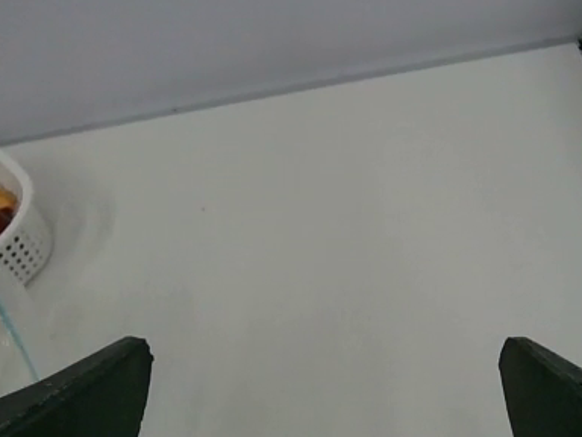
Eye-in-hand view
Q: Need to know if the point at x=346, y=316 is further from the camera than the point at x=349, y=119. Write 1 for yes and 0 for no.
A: 0
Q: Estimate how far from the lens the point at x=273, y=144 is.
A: 744 millimeters
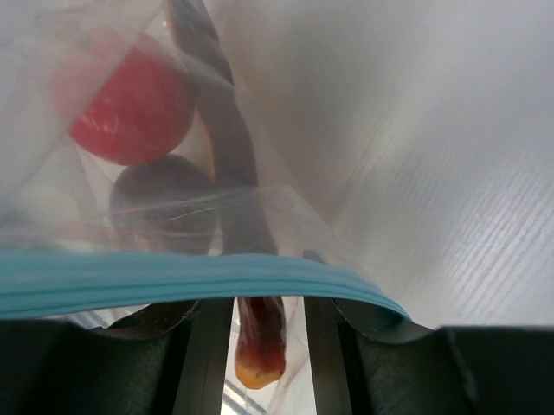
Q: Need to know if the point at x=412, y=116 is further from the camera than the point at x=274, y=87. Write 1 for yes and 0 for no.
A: 0
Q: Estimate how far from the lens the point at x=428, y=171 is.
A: 216 millimeters
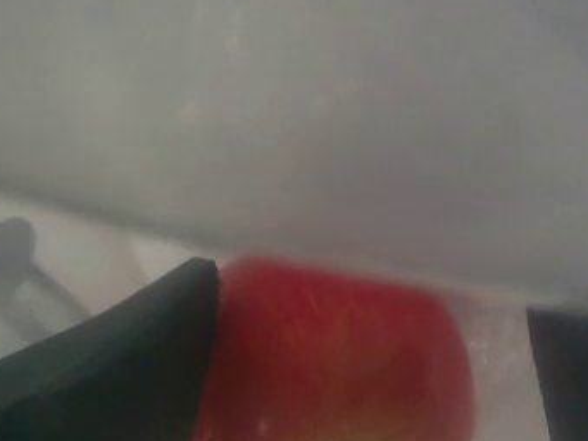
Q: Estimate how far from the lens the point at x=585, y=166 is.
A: 174 millimeters
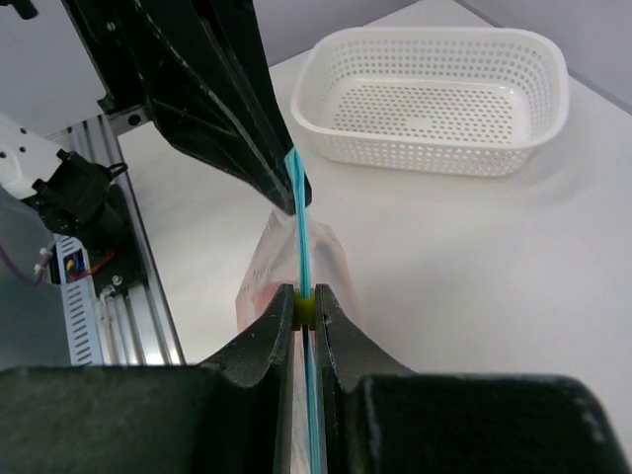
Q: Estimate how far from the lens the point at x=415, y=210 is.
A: 523 millimeters
